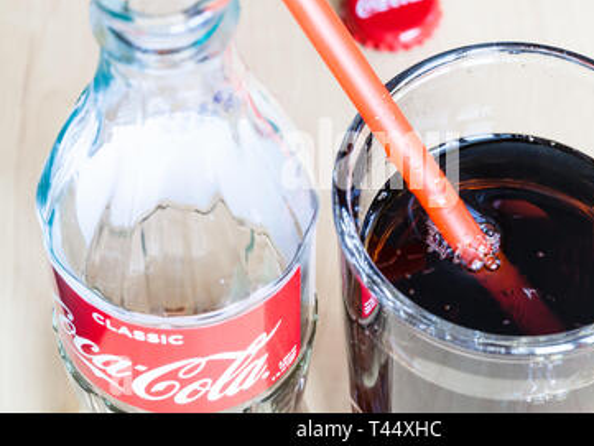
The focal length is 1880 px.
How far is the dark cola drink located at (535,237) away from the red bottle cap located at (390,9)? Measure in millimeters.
129 mm
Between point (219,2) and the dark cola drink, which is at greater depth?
The dark cola drink
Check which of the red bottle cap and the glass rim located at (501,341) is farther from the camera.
The red bottle cap
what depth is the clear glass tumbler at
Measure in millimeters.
430 mm
